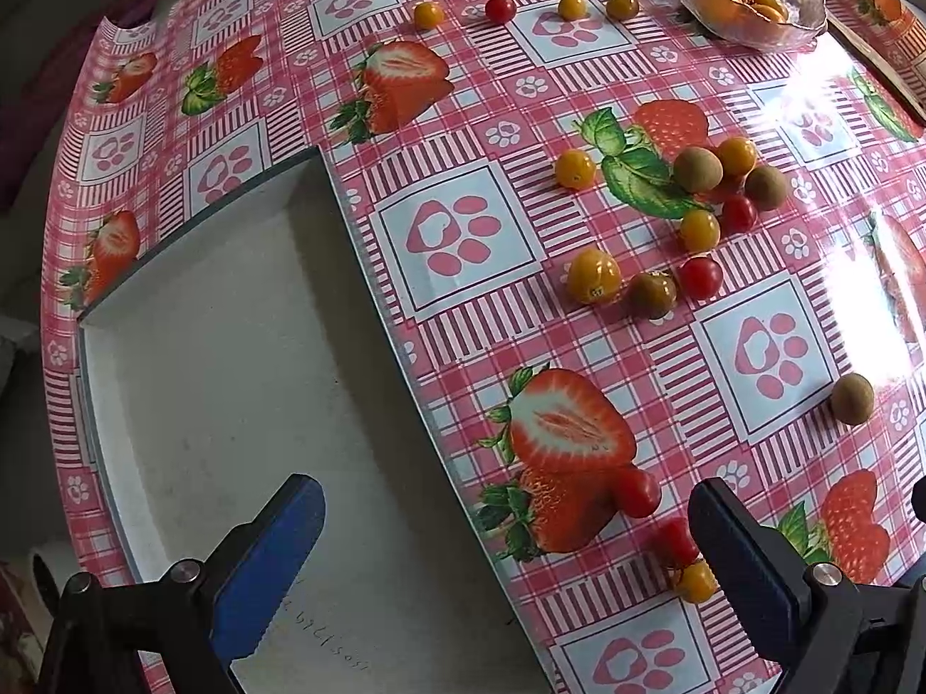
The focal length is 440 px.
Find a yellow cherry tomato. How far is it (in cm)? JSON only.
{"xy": [592, 279], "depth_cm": 18.9}
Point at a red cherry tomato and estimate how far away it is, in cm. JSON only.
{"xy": [635, 490], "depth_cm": 17.6}
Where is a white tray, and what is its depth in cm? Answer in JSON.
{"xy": [240, 362], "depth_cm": 21.1}
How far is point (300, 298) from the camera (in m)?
0.215
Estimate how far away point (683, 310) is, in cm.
20.4
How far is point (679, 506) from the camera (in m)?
0.190
